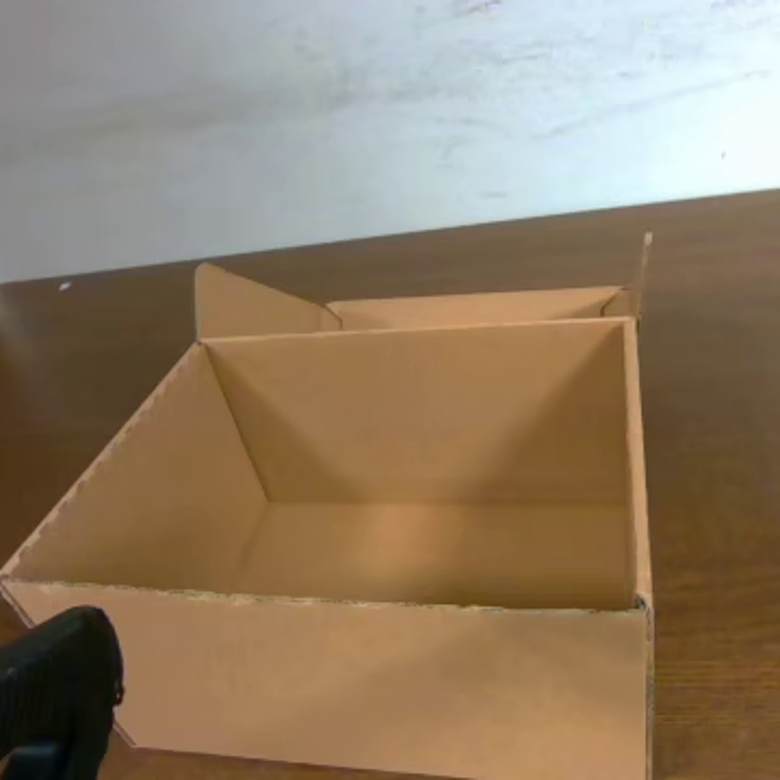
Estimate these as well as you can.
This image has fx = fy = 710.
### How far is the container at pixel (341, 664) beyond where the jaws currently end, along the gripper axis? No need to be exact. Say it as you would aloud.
eight centimetres

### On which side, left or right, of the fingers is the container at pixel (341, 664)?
left

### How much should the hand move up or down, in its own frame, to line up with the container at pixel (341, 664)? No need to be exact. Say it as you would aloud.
nine centimetres down

